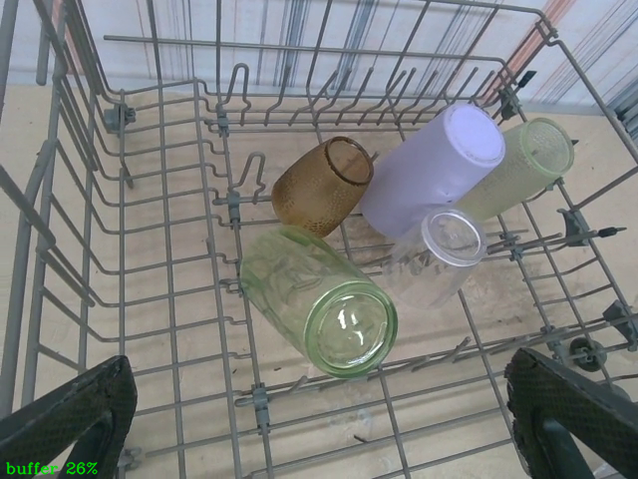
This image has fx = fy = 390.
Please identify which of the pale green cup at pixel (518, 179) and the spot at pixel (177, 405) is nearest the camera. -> The spot at pixel (177, 405).
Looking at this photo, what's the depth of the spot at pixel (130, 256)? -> 37.7 cm.
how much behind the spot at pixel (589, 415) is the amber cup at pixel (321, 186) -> 25.5 cm.
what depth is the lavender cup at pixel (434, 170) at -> 31.7 cm.
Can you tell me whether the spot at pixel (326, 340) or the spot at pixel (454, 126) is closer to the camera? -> The spot at pixel (326, 340).
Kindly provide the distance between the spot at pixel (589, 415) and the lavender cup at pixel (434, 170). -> 26.7 cm.
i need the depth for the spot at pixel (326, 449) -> 33.7 cm.
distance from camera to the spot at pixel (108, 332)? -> 34.2 cm.
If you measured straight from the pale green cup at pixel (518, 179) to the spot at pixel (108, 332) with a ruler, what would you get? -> 39.8 cm.
